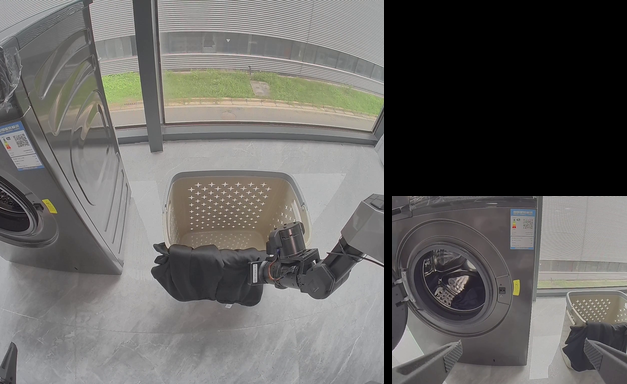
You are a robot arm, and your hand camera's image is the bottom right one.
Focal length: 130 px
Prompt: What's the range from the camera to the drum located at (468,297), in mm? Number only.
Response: 627

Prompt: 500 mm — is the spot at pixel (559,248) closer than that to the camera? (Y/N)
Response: N

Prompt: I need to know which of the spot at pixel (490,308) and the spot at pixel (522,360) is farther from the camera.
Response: spot at pixel (522,360)

